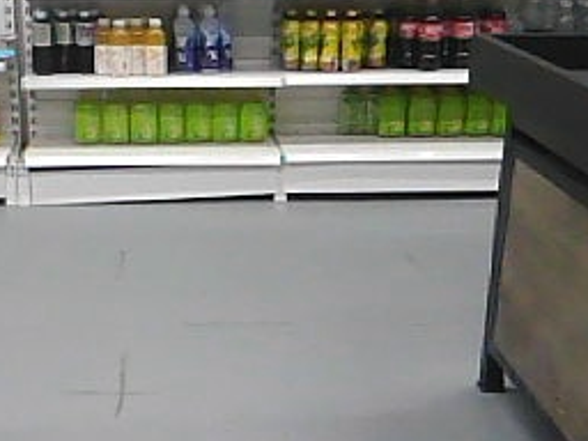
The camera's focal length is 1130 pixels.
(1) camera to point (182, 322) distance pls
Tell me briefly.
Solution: From where the picture was taken, point (182, 322) is about 9.3 ft away.
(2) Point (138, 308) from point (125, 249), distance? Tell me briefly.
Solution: Taking depth into account, point (138, 308) and point (125, 249) are 1.7 ft apart.
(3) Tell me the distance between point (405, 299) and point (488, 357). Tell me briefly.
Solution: Measured point to point, point (405, 299) and point (488, 357) are 1.9 ft apart.
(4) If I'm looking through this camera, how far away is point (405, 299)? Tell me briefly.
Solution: Relative to the camera, point (405, 299) sits at a depth of 9.9 ft.
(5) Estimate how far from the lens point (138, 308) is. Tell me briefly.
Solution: Seen from the camera, point (138, 308) lies at a depth of 9.6 ft.
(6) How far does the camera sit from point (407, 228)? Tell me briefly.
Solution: From the lens, point (407, 228) is about 12.1 ft away.
